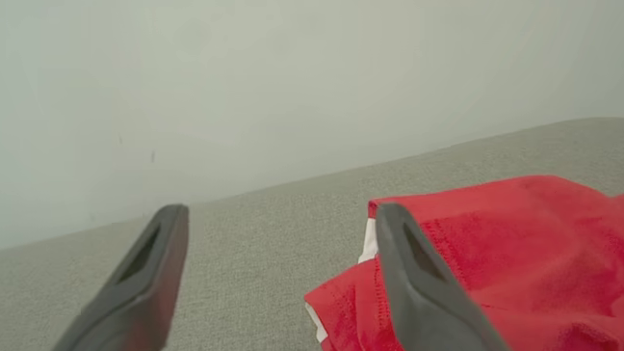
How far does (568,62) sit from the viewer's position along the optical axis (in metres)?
0.629

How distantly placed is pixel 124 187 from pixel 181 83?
0.173m

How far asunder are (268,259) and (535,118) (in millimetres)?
477

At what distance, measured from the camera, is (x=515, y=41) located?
0.610 meters

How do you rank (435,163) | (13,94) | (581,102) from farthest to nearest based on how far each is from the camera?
(581,102)
(13,94)
(435,163)

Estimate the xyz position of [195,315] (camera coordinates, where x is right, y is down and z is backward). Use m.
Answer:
(-0.080, 0.097, -0.325)

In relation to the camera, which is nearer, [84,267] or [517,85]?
[84,267]

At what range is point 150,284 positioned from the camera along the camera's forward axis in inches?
3.24

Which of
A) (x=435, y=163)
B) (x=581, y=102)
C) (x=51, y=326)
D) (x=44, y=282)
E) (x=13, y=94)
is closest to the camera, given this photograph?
(x=51, y=326)

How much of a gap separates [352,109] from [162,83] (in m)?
0.249

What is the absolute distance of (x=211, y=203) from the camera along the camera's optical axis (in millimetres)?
476

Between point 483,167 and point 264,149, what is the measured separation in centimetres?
30.3

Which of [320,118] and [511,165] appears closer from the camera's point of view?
[511,165]

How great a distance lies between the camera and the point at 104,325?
74 millimetres

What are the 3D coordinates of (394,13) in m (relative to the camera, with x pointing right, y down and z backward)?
(0.101, -0.199, -0.580)

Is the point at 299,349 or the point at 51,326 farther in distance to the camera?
the point at 51,326

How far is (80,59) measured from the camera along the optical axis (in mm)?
568

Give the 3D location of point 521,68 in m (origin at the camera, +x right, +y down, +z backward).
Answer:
(0.276, -0.140, -0.627)

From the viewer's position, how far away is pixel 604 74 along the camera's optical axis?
25.30 inches

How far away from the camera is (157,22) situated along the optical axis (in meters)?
0.558

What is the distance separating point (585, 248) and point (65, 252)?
0.429 meters

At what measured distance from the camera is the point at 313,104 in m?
0.622

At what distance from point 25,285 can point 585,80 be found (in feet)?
2.299
